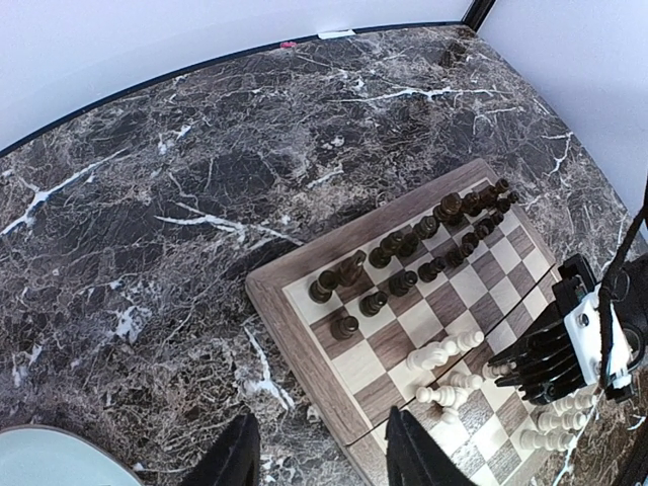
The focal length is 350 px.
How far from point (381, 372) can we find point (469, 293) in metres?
0.11

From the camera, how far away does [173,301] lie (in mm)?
256

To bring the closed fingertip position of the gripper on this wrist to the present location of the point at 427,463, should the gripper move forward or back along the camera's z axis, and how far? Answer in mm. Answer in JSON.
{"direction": "back", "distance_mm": 29}

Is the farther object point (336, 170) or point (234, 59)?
point (234, 59)

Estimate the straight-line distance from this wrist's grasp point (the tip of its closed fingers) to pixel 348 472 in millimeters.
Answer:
181

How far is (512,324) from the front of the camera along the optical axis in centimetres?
27.4

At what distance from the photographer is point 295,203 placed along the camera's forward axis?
0.31 meters

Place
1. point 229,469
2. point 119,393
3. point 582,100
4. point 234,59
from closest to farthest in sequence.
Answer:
1. point 229,469
2. point 119,393
3. point 234,59
4. point 582,100

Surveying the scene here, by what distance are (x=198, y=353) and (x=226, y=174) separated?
0.527ft

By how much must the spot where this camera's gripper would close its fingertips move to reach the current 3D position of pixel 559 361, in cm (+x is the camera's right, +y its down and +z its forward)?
(10.8, -0.1, 3.2)

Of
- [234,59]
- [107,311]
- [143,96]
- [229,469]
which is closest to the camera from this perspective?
[229,469]

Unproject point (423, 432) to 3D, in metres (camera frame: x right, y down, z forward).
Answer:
(0.027, 0.047, 0.076)

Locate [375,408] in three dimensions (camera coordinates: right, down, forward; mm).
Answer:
(43, 117, 226)

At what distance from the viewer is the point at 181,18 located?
1.051 ft

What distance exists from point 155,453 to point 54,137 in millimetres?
326

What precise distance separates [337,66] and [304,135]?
13.5 centimetres

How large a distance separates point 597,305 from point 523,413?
16.7 centimetres

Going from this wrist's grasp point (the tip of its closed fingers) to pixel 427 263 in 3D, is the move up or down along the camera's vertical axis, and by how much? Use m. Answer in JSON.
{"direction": "up", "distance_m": 0.038}

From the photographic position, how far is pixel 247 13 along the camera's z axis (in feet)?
1.20

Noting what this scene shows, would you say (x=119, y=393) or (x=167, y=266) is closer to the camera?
(x=119, y=393)

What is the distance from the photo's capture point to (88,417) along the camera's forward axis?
0.20 metres

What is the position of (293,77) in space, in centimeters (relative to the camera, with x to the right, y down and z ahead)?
(-2.6, -19.8, 38.0)

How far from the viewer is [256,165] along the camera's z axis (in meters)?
0.32

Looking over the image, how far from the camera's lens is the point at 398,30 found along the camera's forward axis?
0.48 meters

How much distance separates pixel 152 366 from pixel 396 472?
8.25 inches

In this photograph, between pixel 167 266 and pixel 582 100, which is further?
pixel 582 100

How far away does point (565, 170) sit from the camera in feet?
1.40
